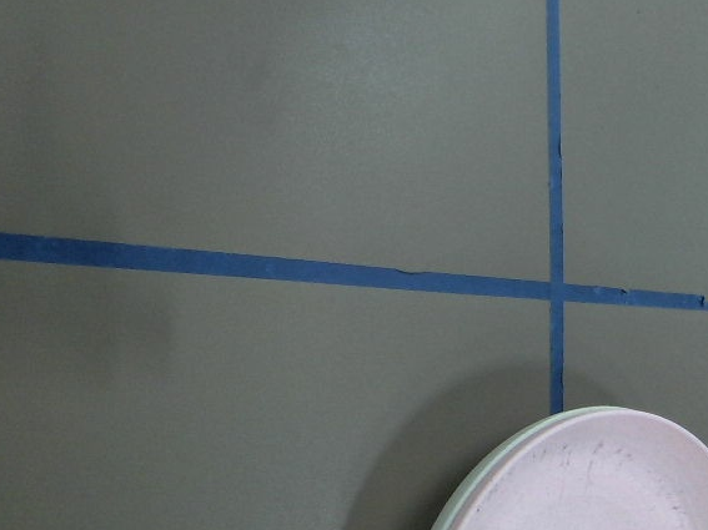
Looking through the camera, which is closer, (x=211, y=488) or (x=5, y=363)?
(x=5, y=363)

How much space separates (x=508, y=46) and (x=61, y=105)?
0.231m

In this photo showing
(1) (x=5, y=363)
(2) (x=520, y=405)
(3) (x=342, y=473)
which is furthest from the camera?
(2) (x=520, y=405)

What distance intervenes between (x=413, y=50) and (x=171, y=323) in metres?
0.180

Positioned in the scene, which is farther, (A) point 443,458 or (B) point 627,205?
(B) point 627,205

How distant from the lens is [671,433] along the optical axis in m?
0.309

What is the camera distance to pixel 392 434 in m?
0.275

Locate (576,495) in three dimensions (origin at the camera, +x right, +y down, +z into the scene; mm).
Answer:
(113, 118, 299)

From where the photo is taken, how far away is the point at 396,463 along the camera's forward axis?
0.900ft

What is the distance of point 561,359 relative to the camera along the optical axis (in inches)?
12.73

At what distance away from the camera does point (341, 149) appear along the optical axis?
27.4 centimetres

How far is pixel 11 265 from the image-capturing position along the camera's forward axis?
212 millimetres

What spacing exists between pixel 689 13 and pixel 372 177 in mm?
282

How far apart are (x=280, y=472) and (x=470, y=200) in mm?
163

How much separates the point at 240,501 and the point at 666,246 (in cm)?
29.6

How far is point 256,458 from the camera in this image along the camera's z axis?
246 mm

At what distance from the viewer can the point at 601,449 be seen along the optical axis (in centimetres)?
30.1

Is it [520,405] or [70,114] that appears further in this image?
[520,405]

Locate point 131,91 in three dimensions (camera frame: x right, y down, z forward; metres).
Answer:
(-0.090, -0.071, 0.234)

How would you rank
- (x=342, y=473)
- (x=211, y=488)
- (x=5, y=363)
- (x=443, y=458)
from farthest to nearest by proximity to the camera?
(x=443, y=458) > (x=342, y=473) > (x=211, y=488) > (x=5, y=363)

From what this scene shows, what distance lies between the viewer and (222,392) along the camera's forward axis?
242mm

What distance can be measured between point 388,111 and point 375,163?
0.028 m

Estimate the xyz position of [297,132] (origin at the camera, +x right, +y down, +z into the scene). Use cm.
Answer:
(-2.6, -6.1, 26.5)
